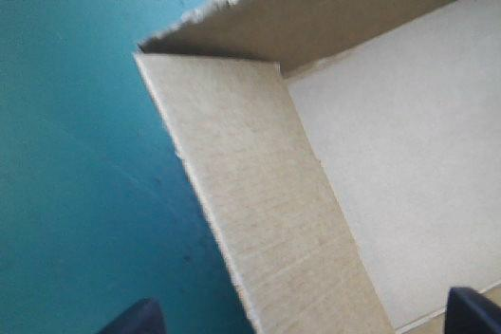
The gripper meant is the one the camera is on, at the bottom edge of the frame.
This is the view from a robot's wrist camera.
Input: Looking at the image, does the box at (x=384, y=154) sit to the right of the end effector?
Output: Yep.
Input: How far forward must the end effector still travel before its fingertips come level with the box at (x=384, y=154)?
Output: 19.0cm.
